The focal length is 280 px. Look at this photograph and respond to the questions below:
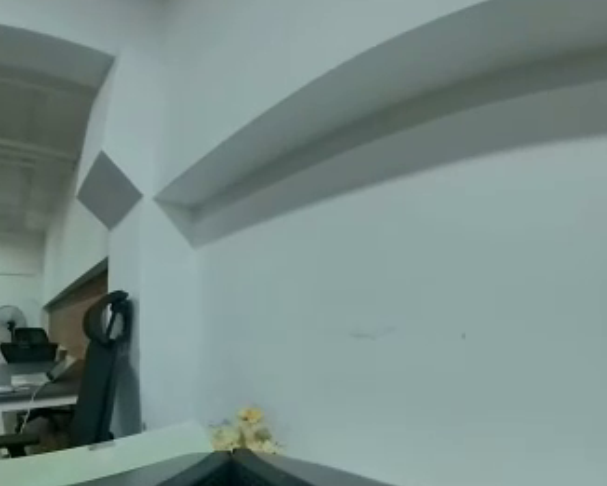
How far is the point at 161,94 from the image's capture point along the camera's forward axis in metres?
0.93

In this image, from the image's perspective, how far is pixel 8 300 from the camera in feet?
11.53

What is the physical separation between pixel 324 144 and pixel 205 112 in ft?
1.03

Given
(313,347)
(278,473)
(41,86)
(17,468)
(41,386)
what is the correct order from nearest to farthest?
(278,473) → (17,468) → (313,347) → (41,386) → (41,86)

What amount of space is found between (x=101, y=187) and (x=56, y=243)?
9.876 feet

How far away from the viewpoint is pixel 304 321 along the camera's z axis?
598 mm

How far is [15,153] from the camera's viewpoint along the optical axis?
1980mm

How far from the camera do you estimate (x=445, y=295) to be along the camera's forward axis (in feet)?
1.48

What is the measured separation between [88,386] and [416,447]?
0.87 metres

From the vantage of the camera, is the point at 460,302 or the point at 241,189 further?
the point at 241,189

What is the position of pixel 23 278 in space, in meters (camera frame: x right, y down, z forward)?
(-5.423, 0.377, 3.843)

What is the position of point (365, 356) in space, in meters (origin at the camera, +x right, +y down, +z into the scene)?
(0.122, 0.203, 0.501)

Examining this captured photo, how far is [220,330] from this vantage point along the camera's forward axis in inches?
29.72

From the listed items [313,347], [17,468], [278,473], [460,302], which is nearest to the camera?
[278,473]

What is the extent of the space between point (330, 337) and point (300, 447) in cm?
26.2

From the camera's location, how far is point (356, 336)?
0.52 metres

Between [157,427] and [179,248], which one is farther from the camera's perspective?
[179,248]

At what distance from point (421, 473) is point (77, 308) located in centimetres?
293.8

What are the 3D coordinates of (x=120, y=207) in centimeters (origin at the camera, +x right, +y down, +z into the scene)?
(-64.1, -15.7, 89.2)

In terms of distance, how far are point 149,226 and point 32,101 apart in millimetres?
2589

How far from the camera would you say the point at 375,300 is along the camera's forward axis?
52.0 centimetres

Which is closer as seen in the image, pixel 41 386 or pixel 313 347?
pixel 313 347

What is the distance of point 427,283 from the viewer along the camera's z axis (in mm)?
473
